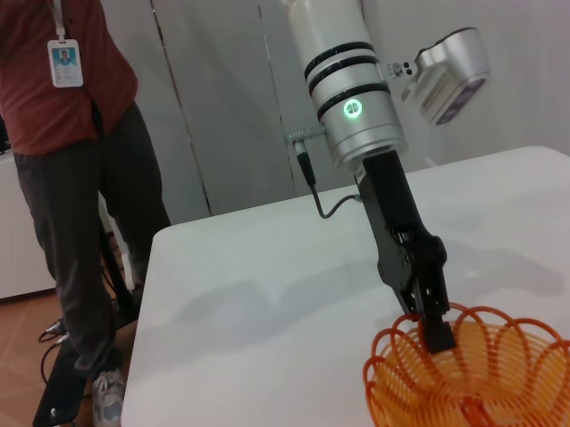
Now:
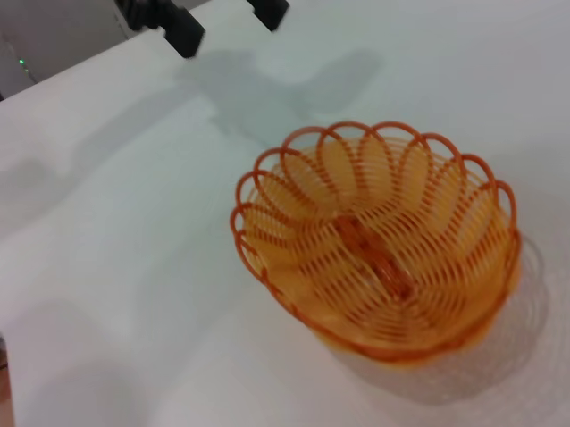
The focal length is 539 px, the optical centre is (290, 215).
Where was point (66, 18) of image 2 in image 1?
[248, 148]
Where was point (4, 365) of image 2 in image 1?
out of view
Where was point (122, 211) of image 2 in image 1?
[276, 365]
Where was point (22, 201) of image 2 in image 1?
[190, 324]
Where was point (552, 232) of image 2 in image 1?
out of view
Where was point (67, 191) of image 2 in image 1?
[230, 328]
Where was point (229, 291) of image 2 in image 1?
out of view
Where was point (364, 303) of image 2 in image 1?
out of view
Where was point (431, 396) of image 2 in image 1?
out of view
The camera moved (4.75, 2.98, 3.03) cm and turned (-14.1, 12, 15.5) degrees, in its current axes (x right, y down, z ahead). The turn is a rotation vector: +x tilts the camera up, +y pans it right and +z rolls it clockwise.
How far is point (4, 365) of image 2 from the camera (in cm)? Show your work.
In image 1: out of view, so can't triangulate
Depth ~ 35.8 cm
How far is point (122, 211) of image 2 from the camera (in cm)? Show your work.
In image 1: (276, 365)
Lens distortion: small
Corrected for the turn = (276, 365) rotated by (14.1, -12, -15.5) degrees = (187, 245)
Disparity in x = 187 - 122 = 65 px
Pixels from centre = 187 - 290 = -103 px
Depth = (focal length * move right - pixels from centre * move ahead) / disparity = (539 * 4.75 - (-103) * 3.03) / 65 = (2560.25 - (-312.09)) / 65 = 2872.34 / 65 = 44.2 cm
